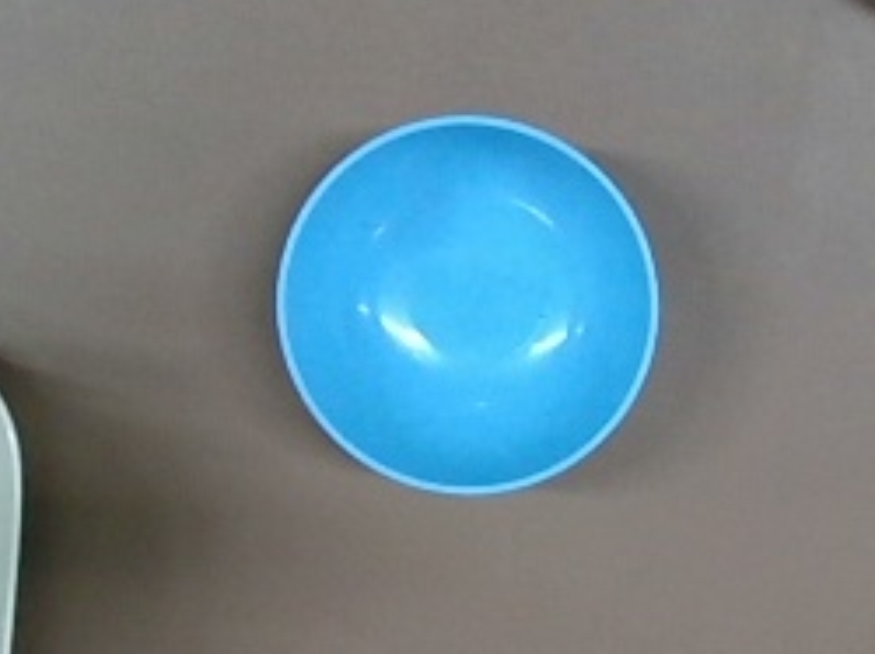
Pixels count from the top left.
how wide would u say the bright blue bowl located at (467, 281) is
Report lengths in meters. 0.134m.
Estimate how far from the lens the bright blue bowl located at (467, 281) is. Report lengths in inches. 20.3in.
